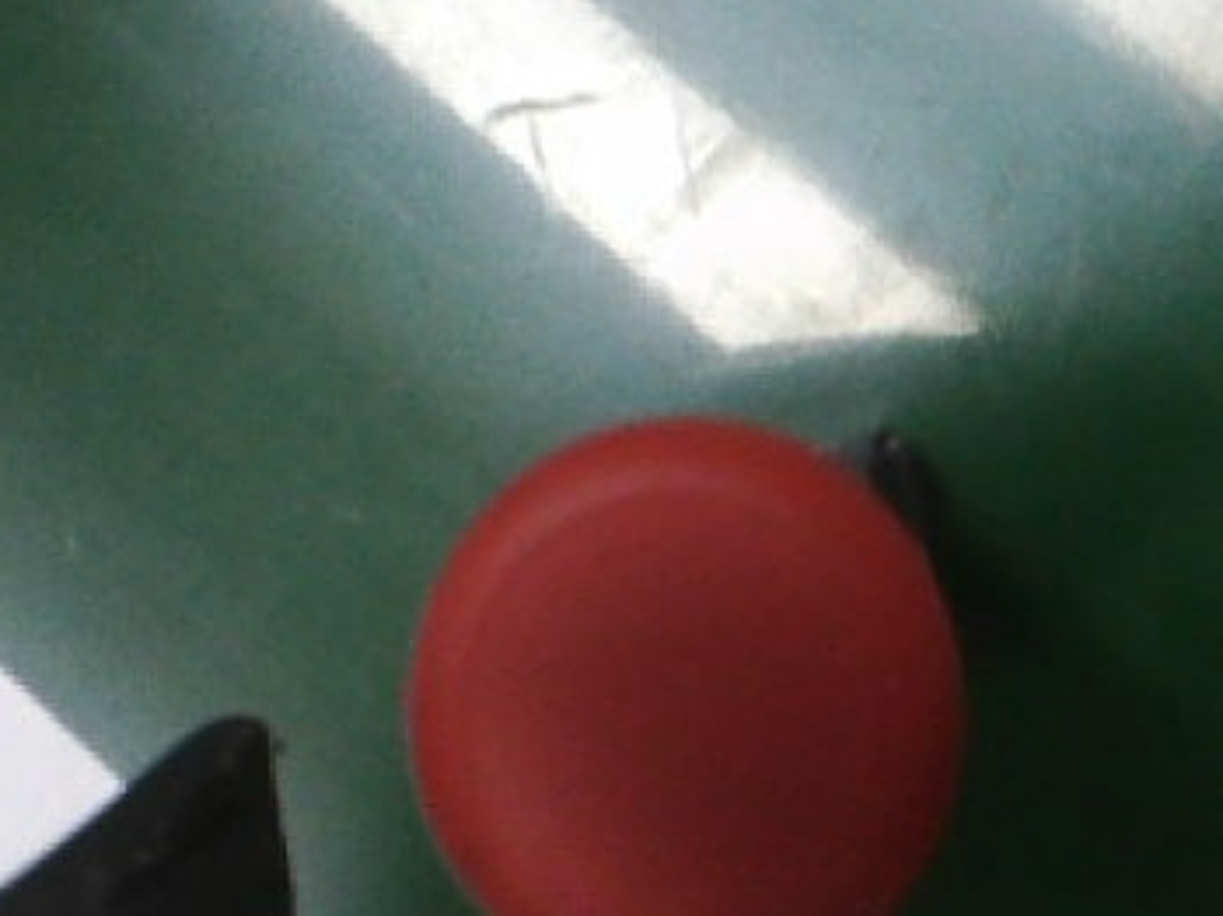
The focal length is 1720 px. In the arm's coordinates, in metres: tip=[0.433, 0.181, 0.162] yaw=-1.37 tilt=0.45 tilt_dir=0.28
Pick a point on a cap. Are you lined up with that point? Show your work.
Cap: at (686, 711)
Where the gripper would land: (833, 848)
Error right in the image ≈ -0.009 m
Error up in the image ≈ 0.011 m
Image right, in the arm's axes = (cos(yaw), sin(yaw)) = (cos(-1.37), sin(-1.37)) = (0.199, -0.980)
Image up, in the arm's axes = (-sin(yaw), cos(yaw)) = (0.980, 0.199)
Move = error right × image right + error up × image up = -0.009 × (0.199, -0.980) + 0.011 × (0.980, 0.199) = (0.009, 0.011) m
Target = tip + move = (0.433, 0.181) + (0.009, 0.011) = (0.442, 0.192) m
Distance to move = √(0.009² + 0.011²) = 0.014 m
Lined up (within 0.02 m)? 0.014 < 0.02, so yes
